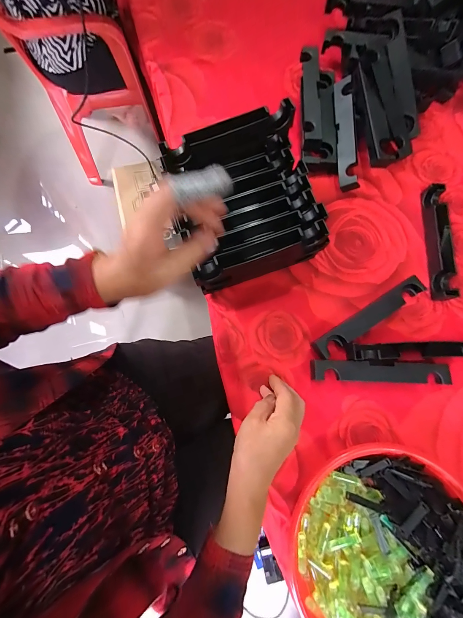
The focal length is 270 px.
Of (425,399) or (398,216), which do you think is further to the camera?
(398,216)

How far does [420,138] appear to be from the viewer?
508mm

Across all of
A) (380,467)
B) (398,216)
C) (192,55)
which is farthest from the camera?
(192,55)

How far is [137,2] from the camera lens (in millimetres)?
588

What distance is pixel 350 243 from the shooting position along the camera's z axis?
1.511ft

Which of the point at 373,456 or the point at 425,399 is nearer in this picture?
the point at 373,456

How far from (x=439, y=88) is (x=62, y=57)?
31.91 inches

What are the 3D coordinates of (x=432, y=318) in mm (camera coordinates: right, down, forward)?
(319, 15, 429)

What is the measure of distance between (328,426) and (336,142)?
18.88 inches

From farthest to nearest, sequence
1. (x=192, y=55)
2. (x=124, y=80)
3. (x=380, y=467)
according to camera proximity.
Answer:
(x=124, y=80) > (x=192, y=55) > (x=380, y=467)

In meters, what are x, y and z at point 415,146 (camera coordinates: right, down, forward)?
(0.347, -0.305, 0.507)

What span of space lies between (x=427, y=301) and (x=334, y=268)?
0.154 metres

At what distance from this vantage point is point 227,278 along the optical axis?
39.8 centimetres

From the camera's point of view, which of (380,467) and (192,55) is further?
(192,55)

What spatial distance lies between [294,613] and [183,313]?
1036 mm

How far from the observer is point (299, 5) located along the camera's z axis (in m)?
0.577

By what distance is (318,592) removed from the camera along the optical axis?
0.325m

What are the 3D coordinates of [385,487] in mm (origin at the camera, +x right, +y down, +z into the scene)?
(202, 233, 352)

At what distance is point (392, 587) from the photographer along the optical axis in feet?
1.055

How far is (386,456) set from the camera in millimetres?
357

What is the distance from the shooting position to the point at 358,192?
48.5cm

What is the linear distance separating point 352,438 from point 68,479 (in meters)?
0.351

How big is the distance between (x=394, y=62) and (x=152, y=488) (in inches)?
30.40
